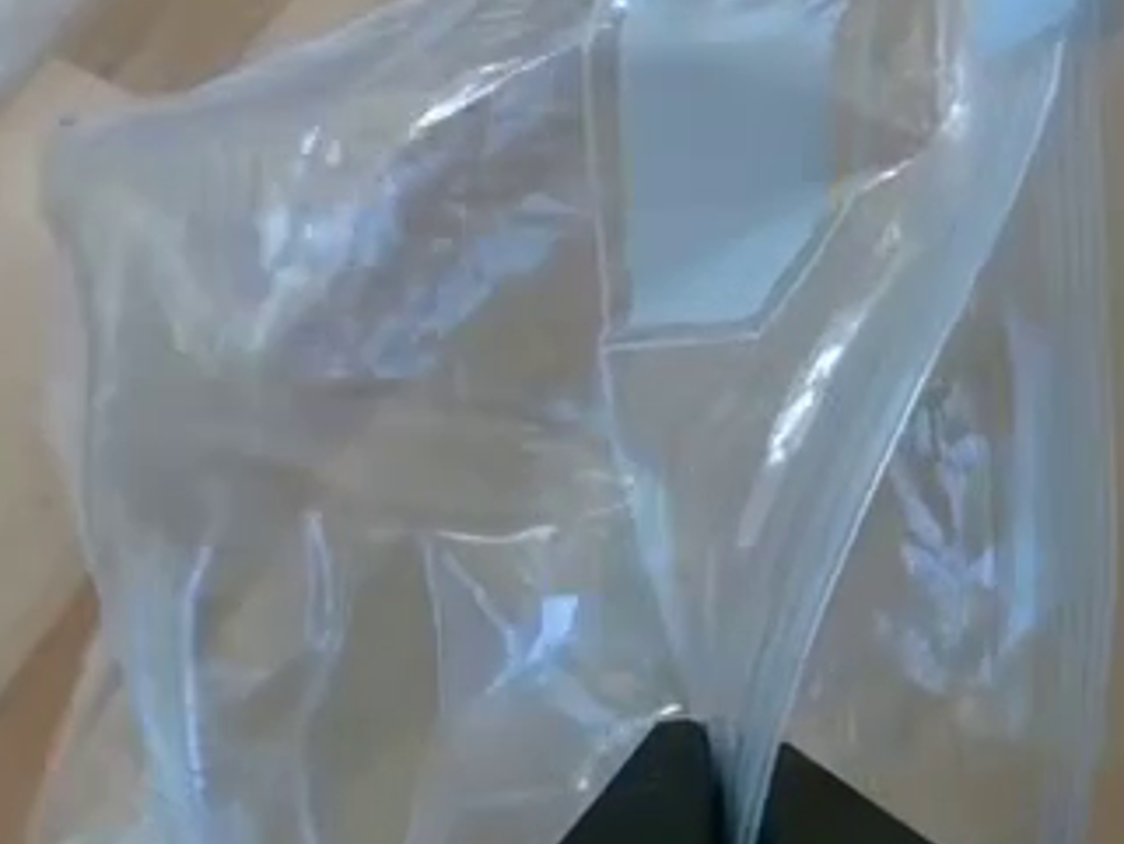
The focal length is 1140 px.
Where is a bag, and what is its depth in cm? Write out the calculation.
Position in the image: (590, 267)
Edges: (71, 457), (1104, 457)
Apparent size = 1104 - 71 = 1033 px
Real size ≈ 20.8 cm
Distance from the camera = focal length · real size / apparent size = 1140 · 20.8 / 1033 = 23.0 cm
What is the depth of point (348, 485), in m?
0.23
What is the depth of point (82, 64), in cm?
28.1
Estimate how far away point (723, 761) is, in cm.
9.2
